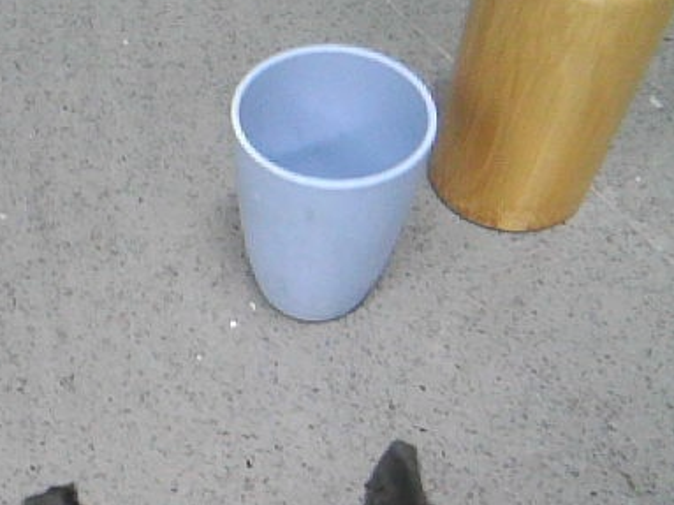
### Does the blue cup appear to the left or to the right of the bamboo cylinder in the frame?
[a] left
[b] right
a

### Looking at the gripper camera image, is the blue cup wider than 0.03 metres?
[a] No
[b] Yes
b

